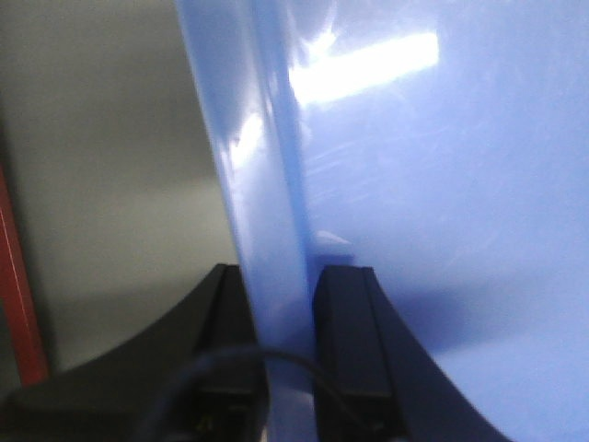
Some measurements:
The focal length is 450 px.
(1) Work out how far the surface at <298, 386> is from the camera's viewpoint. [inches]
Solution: 3.7 in
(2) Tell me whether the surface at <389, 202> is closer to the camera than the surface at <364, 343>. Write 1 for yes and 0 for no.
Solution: 0
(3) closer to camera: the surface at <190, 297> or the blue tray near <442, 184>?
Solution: the surface at <190, 297>
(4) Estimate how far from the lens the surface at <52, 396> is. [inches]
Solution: 2.4 in
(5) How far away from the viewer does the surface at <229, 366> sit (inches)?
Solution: 3.0 in
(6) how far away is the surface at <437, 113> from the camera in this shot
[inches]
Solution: 4.6 in
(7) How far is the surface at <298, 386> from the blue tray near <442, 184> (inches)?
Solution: 2.5 in
